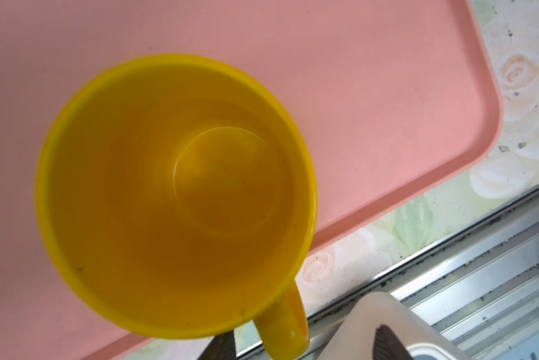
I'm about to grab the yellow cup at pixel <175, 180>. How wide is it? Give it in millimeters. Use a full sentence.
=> To fit around the yellow cup at pixel <175, 180>, the fingers should spread 80 millimeters.
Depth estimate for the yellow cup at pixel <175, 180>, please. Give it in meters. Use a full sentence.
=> The camera is separated from the yellow cup at pixel <175, 180> by 0.165 meters.
